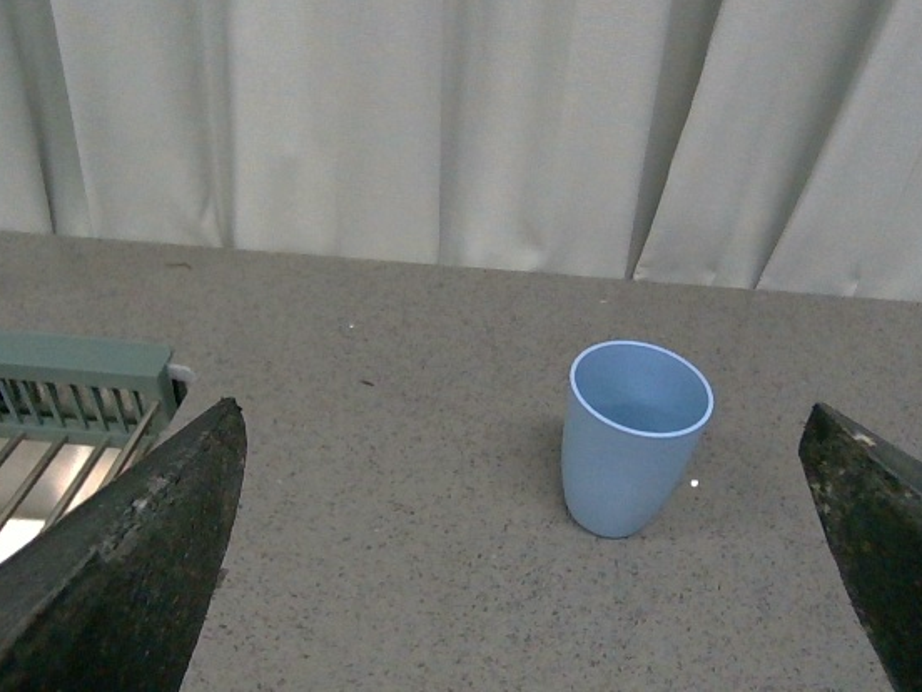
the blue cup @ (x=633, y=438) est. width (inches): 2.8
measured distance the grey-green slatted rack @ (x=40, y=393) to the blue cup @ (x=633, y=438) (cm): 44.4
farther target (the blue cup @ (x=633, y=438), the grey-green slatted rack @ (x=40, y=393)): grey-green slatted rack
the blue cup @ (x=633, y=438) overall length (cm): 11.8
